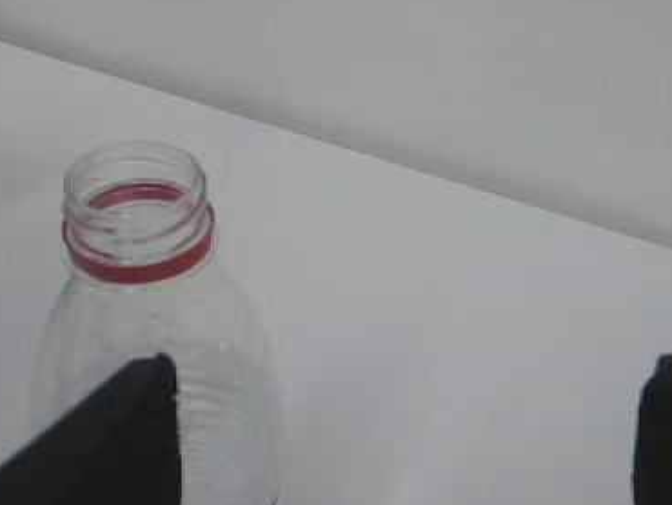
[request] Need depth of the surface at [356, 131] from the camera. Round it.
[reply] About 0.60m
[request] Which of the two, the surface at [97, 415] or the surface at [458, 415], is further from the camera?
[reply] The surface at [458, 415]
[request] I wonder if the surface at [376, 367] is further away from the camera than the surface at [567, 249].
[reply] No
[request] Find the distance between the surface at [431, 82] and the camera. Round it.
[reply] About 0.55m
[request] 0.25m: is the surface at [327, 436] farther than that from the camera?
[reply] Yes
